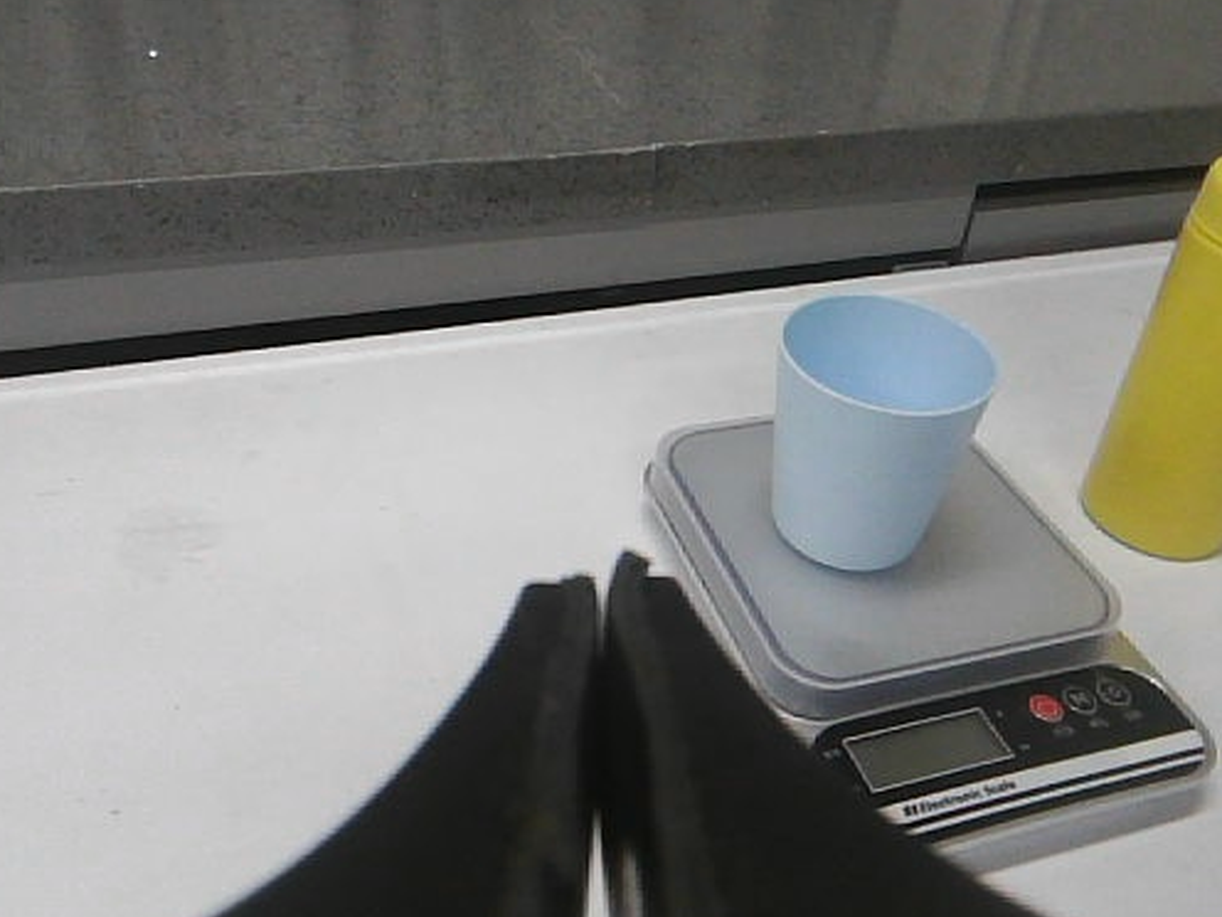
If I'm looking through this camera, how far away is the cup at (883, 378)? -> approx. 45.4 cm
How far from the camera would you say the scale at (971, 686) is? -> approx. 42.7 cm
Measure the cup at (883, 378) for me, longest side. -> approx. 10.1 cm
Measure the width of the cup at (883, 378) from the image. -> approx. 6.6 cm
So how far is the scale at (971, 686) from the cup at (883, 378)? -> approx. 11.4 cm
